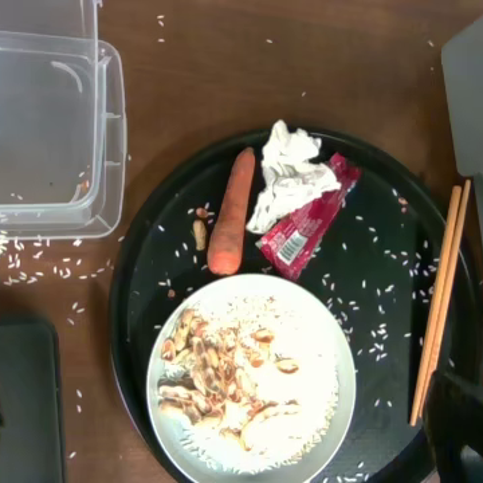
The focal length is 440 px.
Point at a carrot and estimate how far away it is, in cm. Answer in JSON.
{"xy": [226, 239], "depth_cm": 38.3}
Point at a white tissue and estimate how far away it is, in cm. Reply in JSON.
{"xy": [301, 180], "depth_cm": 40.7}
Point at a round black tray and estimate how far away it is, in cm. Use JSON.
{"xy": [384, 451], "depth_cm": 40.9}
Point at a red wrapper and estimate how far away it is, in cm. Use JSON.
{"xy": [289, 243], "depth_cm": 41.5}
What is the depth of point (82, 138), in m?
0.400
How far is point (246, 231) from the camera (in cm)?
41.5
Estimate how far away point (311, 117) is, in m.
0.460
